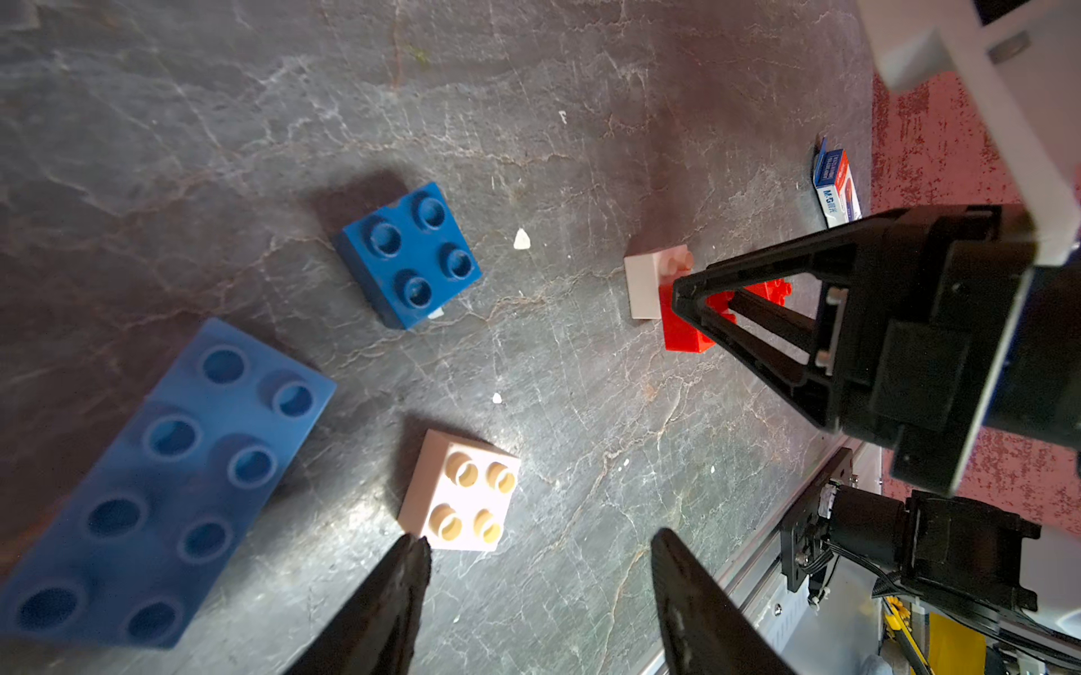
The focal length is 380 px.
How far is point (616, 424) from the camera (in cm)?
20.6
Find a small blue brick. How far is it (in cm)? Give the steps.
Location: (409, 253)
Edges: (361, 286), (461, 233)
Size in pixels = √((461 − 361)² + (286 − 233)²) = 113 px
Real size ≈ 3.4 cm
Distance from the camera = focal length × real size / size in pixels = 380 × 3.4 / 113 = 11.4 cm
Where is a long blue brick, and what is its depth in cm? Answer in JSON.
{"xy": [157, 485], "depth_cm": 8.0}
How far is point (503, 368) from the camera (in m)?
0.159
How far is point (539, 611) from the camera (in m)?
0.176
